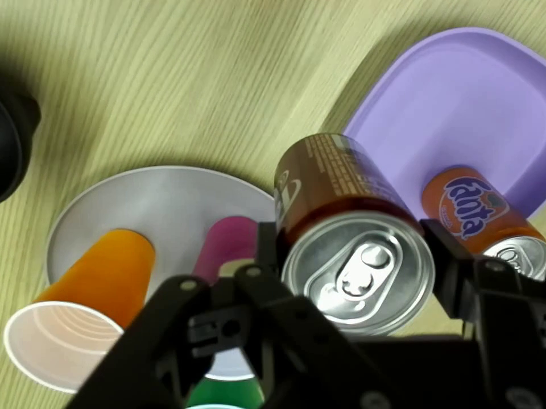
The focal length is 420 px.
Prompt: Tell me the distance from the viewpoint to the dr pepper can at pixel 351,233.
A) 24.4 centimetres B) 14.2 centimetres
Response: B) 14.2 centimetres

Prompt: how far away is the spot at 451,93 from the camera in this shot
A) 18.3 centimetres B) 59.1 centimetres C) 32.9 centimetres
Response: C) 32.9 centimetres

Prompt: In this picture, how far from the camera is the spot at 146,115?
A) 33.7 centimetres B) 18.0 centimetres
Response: A) 33.7 centimetres

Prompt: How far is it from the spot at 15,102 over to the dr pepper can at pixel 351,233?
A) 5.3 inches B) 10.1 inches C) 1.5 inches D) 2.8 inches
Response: B) 10.1 inches

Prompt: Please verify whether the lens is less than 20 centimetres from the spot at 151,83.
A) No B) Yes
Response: A) No

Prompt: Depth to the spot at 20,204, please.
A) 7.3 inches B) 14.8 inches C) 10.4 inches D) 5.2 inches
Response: B) 14.8 inches

